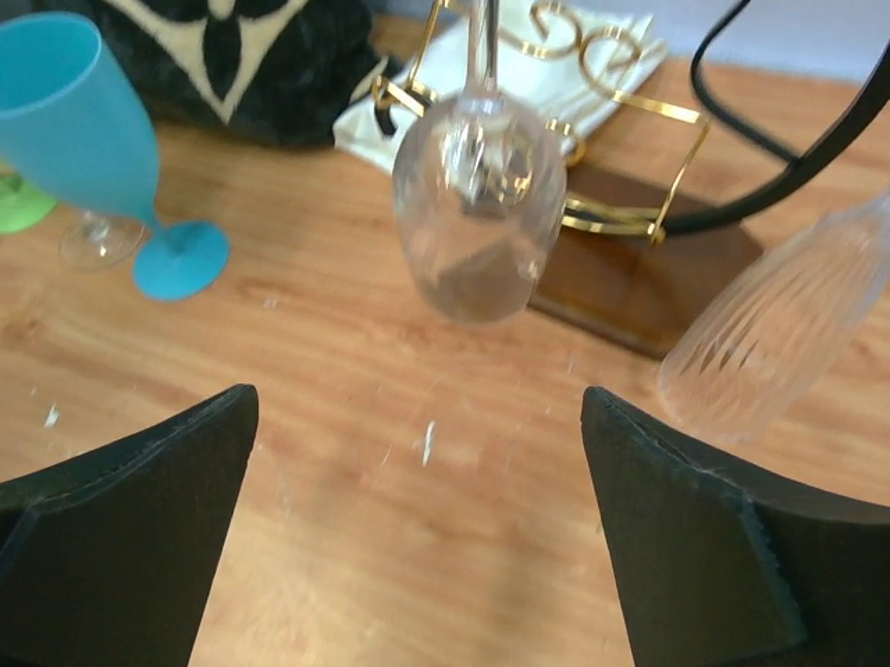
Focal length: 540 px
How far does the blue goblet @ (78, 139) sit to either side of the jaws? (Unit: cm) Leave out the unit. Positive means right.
-18.0
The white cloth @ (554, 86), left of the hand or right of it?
right
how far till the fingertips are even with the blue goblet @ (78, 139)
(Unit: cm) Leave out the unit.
17.0
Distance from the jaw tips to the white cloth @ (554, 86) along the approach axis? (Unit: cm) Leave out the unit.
34.5
